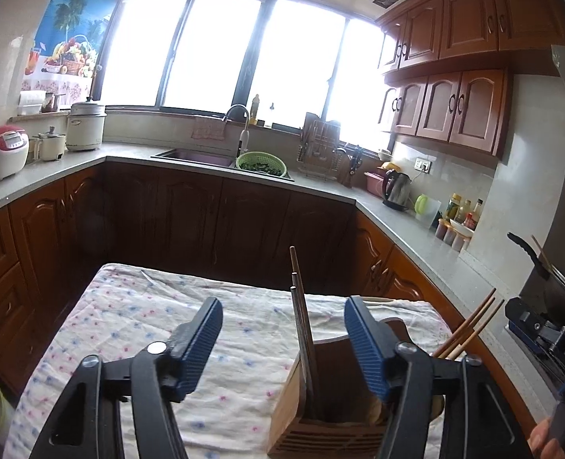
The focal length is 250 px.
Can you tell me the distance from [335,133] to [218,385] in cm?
162.4

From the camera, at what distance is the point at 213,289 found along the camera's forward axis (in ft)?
1.438

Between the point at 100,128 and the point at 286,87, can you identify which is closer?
the point at 100,128

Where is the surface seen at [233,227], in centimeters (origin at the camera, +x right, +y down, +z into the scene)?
(-26.4, -1.3, 130.8)

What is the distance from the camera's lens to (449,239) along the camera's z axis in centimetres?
97.8

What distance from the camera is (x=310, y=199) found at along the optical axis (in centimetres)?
127.9

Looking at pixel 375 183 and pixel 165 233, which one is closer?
pixel 165 233

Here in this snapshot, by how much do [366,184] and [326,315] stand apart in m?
1.497

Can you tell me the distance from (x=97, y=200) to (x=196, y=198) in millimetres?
594

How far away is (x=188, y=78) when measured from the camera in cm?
159.9

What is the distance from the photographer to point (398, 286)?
824 mm

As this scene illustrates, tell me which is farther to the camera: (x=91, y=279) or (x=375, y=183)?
(x=375, y=183)

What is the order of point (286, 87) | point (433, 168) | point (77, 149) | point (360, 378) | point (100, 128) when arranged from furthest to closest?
point (286, 87), point (433, 168), point (100, 128), point (77, 149), point (360, 378)

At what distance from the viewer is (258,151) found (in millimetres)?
1662

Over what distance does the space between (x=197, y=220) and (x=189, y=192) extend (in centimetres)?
16.2

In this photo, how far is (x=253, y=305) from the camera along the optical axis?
426 mm

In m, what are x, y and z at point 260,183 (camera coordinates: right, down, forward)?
(-0.109, -0.232, 1.223)

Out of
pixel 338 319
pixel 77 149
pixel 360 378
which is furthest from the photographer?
pixel 77 149

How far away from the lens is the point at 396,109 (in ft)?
4.631

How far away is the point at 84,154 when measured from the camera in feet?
3.335

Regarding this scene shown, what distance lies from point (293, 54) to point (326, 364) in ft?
6.800

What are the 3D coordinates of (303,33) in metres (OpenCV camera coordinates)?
(0.176, -1.602, 1.531)

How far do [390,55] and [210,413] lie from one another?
200.7cm
